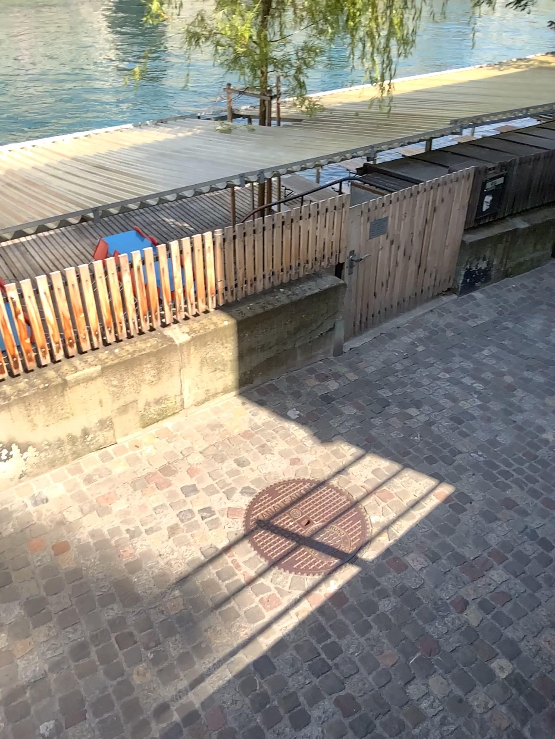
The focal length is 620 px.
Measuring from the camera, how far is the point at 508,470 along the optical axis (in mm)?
4020

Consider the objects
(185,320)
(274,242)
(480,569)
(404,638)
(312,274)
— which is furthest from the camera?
(312,274)

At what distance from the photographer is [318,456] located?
4090 mm

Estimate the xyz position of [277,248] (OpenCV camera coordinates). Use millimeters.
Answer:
(-8, -836, 4309)

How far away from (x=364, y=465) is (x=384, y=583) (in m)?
0.93

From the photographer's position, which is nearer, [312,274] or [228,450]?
[228,450]

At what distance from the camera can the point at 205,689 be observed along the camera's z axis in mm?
2736

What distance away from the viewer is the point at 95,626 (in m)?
2.98

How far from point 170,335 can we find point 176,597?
160 centimetres

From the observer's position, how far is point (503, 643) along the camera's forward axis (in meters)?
2.95

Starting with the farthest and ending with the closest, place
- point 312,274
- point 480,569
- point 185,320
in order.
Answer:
point 312,274 → point 185,320 → point 480,569

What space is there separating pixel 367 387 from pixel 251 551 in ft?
6.05

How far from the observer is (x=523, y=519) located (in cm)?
366

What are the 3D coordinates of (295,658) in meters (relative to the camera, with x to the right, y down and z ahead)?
(0.08, 1.36, 2.87)

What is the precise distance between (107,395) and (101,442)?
37cm

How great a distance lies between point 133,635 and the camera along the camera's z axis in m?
2.95

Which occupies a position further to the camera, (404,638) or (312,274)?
(312,274)

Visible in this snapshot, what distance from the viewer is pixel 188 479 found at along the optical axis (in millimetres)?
3850

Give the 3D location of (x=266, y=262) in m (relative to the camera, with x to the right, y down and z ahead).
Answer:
(-0.09, -0.73, 4.29)

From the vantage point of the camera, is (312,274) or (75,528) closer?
(75,528)

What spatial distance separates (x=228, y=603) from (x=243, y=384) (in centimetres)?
184

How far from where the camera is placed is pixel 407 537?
11.6 feet

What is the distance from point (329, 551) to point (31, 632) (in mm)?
1560
